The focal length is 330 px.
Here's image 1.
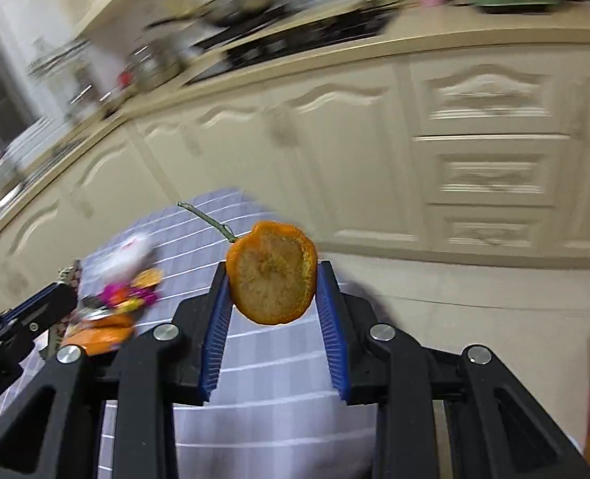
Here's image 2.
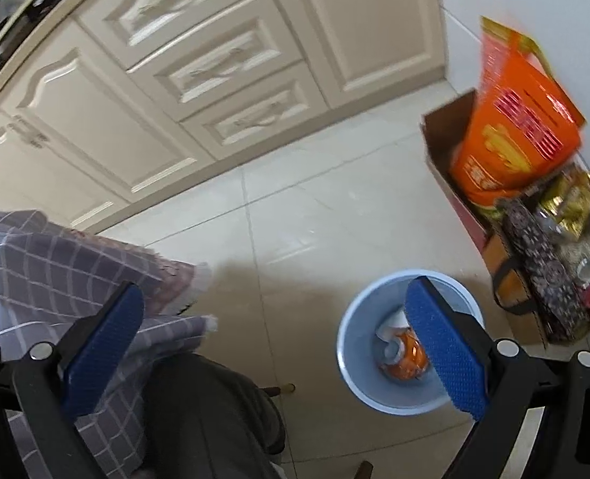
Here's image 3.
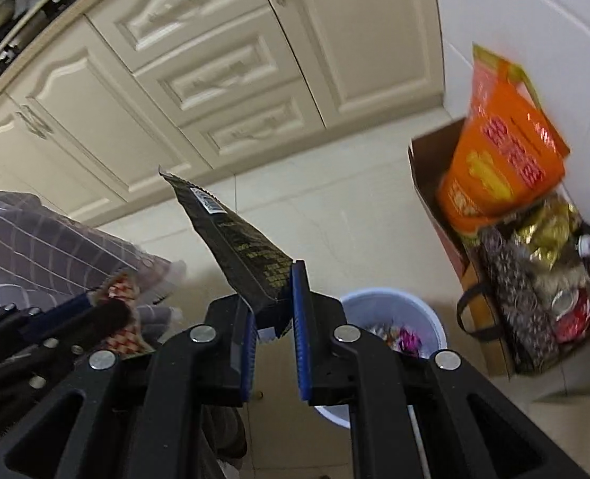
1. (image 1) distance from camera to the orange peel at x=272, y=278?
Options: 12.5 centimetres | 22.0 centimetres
12.5 centimetres
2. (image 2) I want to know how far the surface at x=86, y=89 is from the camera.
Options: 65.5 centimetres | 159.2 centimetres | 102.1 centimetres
65.5 centimetres
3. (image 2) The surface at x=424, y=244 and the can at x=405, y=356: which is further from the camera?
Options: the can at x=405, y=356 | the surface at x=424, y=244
the surface at x=424, y=244
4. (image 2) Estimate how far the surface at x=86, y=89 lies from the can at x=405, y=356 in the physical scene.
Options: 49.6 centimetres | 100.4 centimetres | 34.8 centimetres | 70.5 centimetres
100.4 centimetres
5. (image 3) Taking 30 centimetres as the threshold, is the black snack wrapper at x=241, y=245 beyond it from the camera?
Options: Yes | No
No
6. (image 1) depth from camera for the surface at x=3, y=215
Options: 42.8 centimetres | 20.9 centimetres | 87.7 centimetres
87.7 centimetres
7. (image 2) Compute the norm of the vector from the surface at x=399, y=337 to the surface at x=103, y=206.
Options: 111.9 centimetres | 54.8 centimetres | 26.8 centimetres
111.9 centimetres
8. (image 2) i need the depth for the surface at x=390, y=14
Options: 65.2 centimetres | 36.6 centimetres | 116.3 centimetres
65.2 centimetres
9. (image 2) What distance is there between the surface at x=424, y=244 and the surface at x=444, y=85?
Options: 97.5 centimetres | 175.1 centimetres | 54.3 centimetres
54.3 centimetres
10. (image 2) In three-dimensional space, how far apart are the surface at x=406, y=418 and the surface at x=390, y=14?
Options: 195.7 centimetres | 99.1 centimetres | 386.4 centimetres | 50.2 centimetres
99.1 centimetres
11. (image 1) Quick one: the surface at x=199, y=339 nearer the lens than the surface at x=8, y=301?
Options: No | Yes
Yes
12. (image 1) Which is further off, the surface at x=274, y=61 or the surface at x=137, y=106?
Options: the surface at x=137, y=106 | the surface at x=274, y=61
the surface at x=137, y=106
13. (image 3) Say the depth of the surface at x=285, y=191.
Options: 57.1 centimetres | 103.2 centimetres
103.2 centimetres
